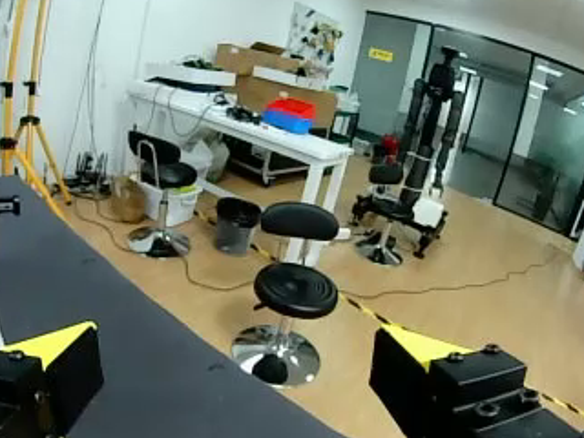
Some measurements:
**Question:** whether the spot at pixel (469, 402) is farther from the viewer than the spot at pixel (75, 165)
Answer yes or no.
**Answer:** no

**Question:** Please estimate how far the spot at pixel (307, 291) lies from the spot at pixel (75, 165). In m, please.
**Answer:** 1.98

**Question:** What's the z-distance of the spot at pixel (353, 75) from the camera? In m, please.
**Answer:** 5.39

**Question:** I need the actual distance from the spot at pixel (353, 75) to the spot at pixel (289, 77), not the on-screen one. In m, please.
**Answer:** 2.81

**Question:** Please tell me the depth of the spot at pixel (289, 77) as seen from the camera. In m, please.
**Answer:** 2.93

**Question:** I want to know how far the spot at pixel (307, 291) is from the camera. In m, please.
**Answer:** 1.38

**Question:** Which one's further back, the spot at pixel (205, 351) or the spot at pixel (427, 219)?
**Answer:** spot at pixel (427, 219)

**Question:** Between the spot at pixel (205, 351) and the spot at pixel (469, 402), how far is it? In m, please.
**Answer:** 0.41

